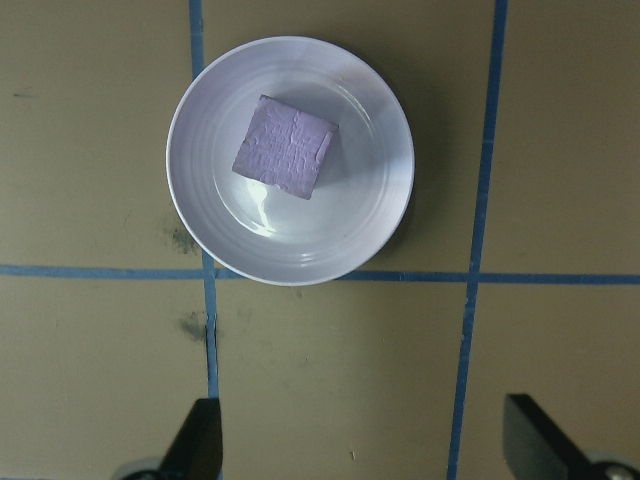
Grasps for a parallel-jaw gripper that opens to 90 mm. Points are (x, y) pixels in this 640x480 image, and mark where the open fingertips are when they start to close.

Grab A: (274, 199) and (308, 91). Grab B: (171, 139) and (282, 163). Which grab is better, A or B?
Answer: A

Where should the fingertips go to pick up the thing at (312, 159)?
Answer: [[239, 126], [336, 165]]

